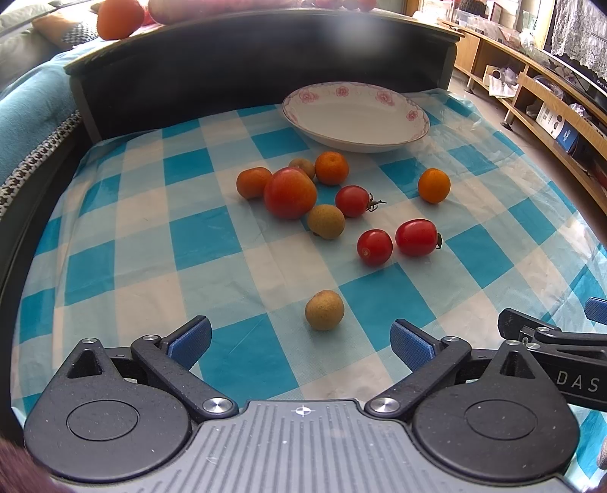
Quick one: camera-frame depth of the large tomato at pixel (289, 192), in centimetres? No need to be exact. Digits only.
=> 22
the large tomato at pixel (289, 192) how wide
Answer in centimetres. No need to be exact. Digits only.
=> 4
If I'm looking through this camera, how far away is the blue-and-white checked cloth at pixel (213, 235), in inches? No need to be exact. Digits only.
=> 9
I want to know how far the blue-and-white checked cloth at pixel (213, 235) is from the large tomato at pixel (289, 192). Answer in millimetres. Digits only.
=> 74
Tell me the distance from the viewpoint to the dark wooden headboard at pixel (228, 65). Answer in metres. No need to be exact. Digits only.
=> 0.32
